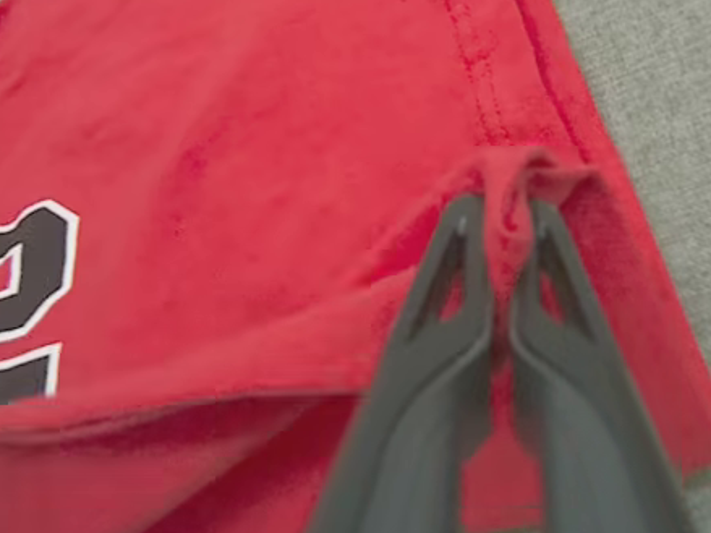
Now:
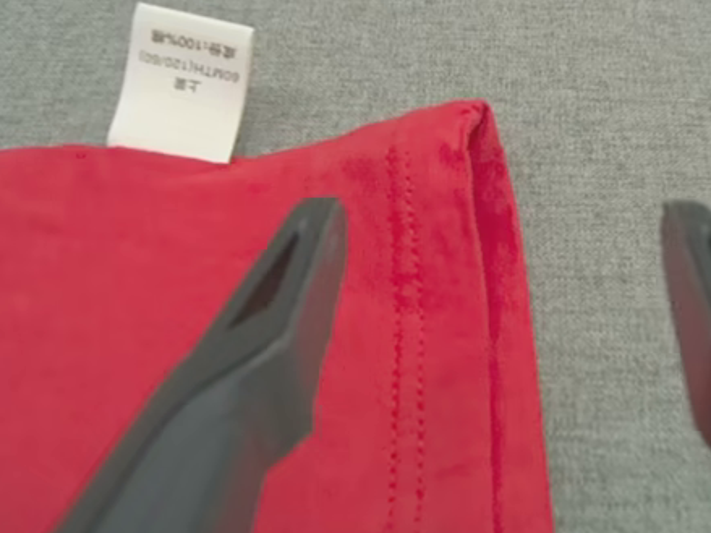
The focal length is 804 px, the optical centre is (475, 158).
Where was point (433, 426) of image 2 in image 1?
[492, 1]
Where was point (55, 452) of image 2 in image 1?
[269, 113]
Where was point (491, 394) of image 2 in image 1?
out of view
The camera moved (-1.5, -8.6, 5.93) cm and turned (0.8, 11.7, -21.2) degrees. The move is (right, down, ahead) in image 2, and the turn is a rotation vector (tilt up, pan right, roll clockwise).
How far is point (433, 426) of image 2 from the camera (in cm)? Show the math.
In image 1: (492, 1)
Lens distortion: small
Corrected for the turn = (492, 1) rotated by (-0.8, -11.7, 21.2) degrees = (385, -2)
Parallax in y = -2 - 426 = -428 px
Pixels from centre = -2 - 158 = -160 px
Depth = (focal length × move down - pixels from centre × move ahead) / parallax = (804 × (-8.6) - (-160) × 5.93) / (-428) = (-6914.4 - (-948.8)) / (-428) = -5965.6 / (-428) = 13.9 cm
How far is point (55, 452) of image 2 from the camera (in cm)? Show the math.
In image 1: (269, 113)
Lens distortion: small
Corrected for the turn = (269, 113) rotated by (-0.8, -11.7, 21.2) degrees = (118, 13)
Parallax in y = 13 - 452 = -439 px
Pixels from centre = 13 - 158 = -145 px
Depth = (focal length × move down - pixels from centre × move ahead) / parallax = (804 × (-8.6) - (-145) × 5.93) / (-439) = (-6914.4 - (-859.85)) / (-439) = -6054.55 / (-439) = 13.8 cm
